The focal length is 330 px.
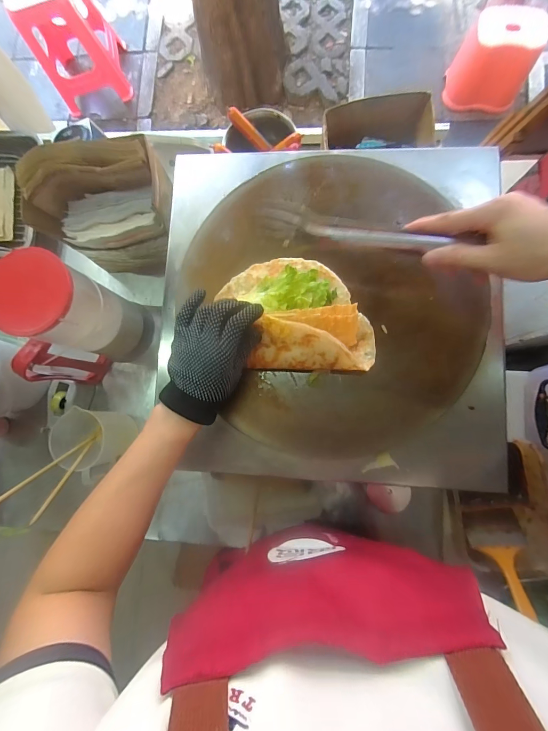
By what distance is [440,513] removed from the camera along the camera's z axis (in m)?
0.60

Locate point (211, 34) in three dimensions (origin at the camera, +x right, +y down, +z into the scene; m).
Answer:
(-0.298, -1.589, 1.593)

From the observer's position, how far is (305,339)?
365 millimetres

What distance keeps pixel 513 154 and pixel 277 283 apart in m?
0.70

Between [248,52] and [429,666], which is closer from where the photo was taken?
[429,666]

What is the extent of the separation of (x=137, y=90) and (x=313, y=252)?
7.776 ft

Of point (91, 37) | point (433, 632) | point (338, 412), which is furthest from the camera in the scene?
point (91, 37)

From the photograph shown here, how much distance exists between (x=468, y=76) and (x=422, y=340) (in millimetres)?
2123

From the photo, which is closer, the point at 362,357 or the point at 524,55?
the point at 362,357

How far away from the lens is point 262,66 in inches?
66.47

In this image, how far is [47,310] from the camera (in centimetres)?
42.2

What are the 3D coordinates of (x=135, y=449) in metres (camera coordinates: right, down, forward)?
(-0.139, 0.083, 0.331)

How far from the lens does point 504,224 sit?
270 millimetres

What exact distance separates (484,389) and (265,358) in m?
0.28

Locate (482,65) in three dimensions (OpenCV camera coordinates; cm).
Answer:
(102.8, -147.4, 163.3)

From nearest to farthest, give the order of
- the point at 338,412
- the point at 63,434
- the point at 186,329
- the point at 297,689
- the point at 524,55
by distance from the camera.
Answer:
the point at 297,689 < the point at 186,329 < the point at 338,412 < the point at 63,434 < the point at 524,55

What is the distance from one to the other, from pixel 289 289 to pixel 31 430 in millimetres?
670

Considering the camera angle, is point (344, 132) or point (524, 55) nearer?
point (344, 132)

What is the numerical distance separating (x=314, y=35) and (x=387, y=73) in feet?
1.60

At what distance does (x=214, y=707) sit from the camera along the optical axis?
0.19 metres

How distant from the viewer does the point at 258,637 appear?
8.96 inches

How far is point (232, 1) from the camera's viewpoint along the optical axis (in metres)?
1.47

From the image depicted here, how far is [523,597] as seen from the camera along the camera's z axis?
49.3 centimetres
